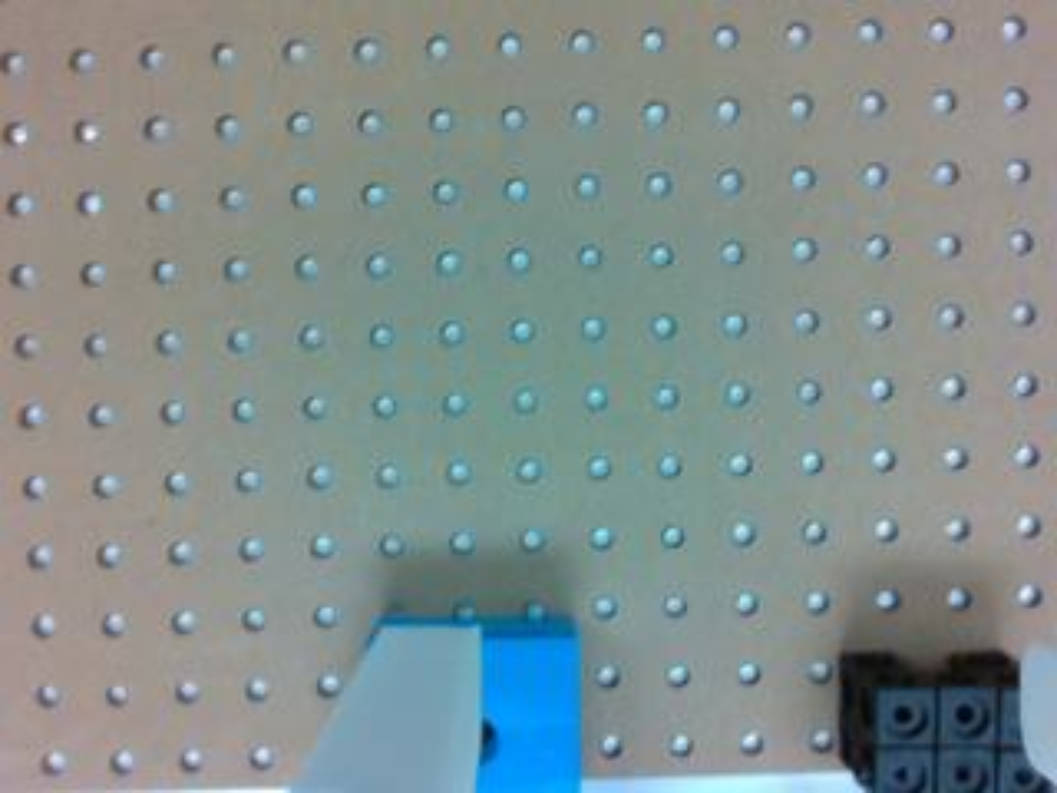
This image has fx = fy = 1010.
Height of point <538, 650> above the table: 31 mm
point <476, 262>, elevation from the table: 0 mm
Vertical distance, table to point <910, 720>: 34 mm
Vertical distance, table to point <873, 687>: 33 mm
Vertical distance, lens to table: 356 mm
